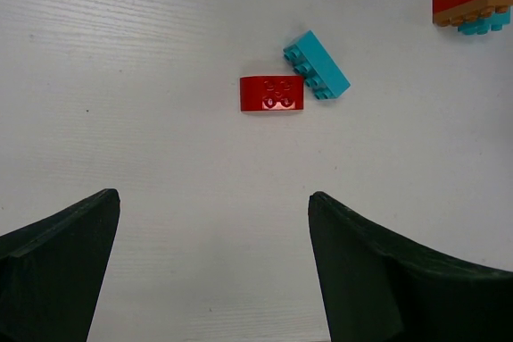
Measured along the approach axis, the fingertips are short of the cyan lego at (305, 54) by 184 mm.
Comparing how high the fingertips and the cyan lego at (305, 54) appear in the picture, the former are lower.
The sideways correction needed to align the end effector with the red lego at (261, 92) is 39 mm to the right.
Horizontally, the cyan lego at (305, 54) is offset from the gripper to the right.
